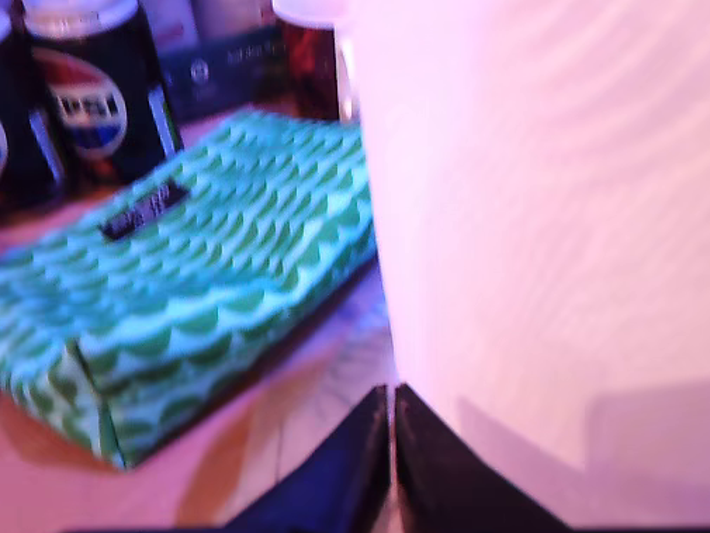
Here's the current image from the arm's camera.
Q: How do the surface at (218, 359) and the surface at (198, 158) compare, which is closer to the camera?
1) the surface at (198, 158) 2) the surface at (218, 359)
A: 2) the surface at (218, 359)
Q: By how much does the camera's distance to the surface at (364, 349) exceed its distance to the surface at (364, 491)?
1) 64 cm 2) 36 cm 3) 115 cm 4) 20 cm
A: 4) 20 cm
Q: Kindly provide the distance between the surface at (364, 491) and the surface at (92, 409).
1) 19 cm 2) 12 cm
A: 1) 19 cm
Q: Farther one, the surface at (315, 117) or the surface at (92, 409)?
1) the surface at (315, 117) 2) the surface at (92, 409)
A: 1) the surface at (315, 117)
Q: Camera-to-surface at (101, 117) range?
1) 36 cm 2) 21 cm
A: 1) 36 cm
Q: Give the 3D distance separating the surface at (101, 117) and the surface at (364, 349).
1) 5 cm 2) 20 cm 3) 10 cm
A: 2) 20 cm
Q: What is the true 3D distance from the surface at (315, 117) to the surface at (218, 359)?
1) 40 cm 2) 22 cm
A: 2) 22 cm
